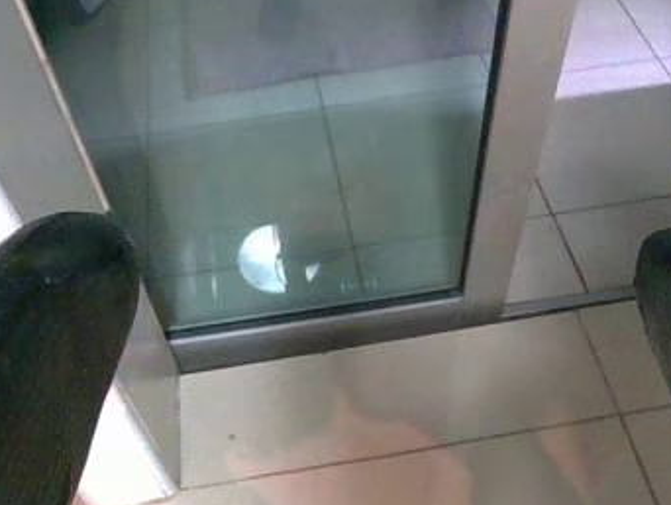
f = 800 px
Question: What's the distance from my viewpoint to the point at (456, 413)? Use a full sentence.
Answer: From the lens, the point at (456, 413) is about 0.847 meters away.

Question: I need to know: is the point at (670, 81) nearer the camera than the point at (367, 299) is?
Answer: no

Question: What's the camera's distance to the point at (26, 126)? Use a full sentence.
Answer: Relative to the camera, the point at (26, 126) sits at a depth of 0.413 meters.

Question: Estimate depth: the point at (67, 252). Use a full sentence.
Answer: The point at (67, 252) is at a depth of 0.082 meters.

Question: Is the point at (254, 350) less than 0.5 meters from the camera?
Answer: no

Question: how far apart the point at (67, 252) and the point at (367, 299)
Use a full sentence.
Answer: distance from the point at (67, 252) to the point at (367, 299) is roughly 0.792 meters

